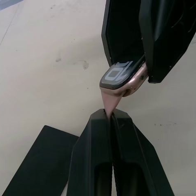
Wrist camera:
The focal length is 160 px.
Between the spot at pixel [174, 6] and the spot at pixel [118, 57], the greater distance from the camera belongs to the spot at pixel [118, 57].
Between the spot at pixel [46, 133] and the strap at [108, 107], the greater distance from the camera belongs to the spot at pixel [46, 133].
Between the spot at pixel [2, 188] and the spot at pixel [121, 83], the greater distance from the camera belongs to the spot at pixel [2, 188].
